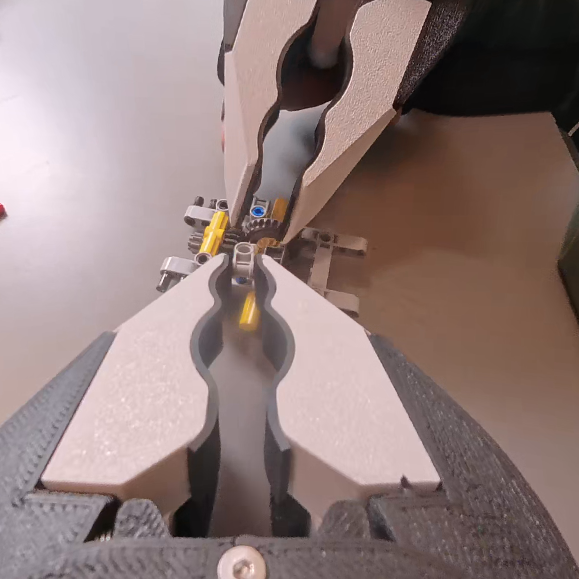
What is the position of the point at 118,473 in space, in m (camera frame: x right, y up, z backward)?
(-0.028, -0.030, -0.062)

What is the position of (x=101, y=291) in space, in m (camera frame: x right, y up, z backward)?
(-0.083, -0.001, -0.168)

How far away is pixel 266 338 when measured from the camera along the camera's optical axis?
107 mm

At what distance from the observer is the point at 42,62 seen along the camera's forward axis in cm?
23.1

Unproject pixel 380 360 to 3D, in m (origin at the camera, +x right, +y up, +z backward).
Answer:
(0.019, -0.016, -0.091)

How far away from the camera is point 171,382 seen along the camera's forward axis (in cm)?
8.0

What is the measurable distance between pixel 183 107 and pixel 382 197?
0.133 metres

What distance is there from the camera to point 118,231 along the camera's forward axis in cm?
18.6

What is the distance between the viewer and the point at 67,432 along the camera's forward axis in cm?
6.7

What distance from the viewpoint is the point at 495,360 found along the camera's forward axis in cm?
20.8

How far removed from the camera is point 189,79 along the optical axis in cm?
25.8

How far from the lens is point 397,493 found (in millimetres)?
65

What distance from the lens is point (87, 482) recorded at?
0.197ft
